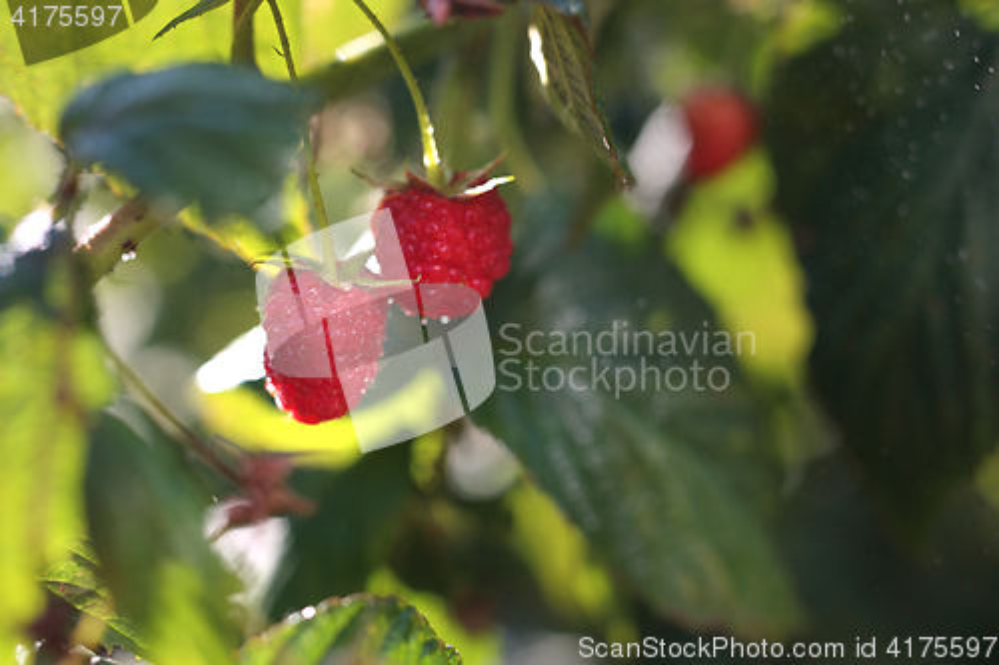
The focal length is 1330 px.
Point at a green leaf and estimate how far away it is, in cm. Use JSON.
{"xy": [638, 434], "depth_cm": 22.6}
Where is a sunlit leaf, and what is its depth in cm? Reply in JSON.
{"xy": [352, 636], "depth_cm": 16.6}
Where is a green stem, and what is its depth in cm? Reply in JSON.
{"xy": [172, 418], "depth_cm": 17.3}
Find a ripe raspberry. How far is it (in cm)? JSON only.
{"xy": [320, 344], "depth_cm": 16.3}
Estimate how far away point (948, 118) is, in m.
0.22
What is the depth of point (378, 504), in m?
0.23
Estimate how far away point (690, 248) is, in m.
0.28
